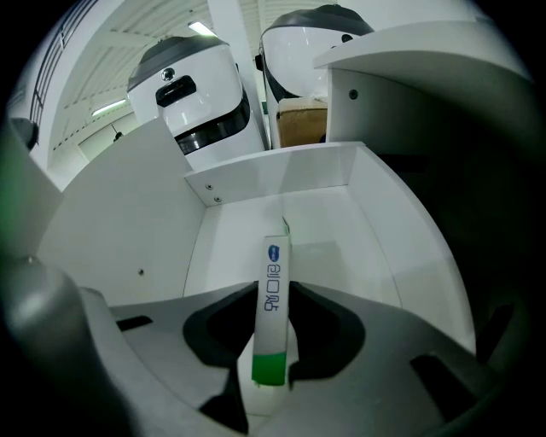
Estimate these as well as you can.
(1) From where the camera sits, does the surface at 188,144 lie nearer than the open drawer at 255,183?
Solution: Nope.
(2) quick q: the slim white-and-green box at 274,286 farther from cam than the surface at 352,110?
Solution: Nope.
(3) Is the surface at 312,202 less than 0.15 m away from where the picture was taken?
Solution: Nope.
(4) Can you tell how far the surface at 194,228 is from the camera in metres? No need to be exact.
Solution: 0.21
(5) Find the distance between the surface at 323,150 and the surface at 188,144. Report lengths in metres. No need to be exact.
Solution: 0.59
